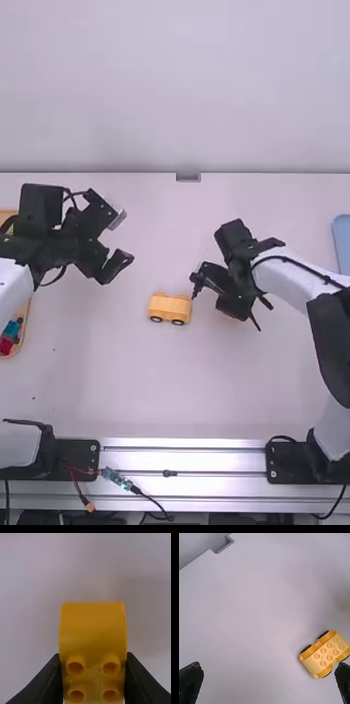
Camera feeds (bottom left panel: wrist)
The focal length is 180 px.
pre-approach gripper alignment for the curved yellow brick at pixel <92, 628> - left: 0.001 m, then up: 0.027 m
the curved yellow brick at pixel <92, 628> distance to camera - 0.079 m
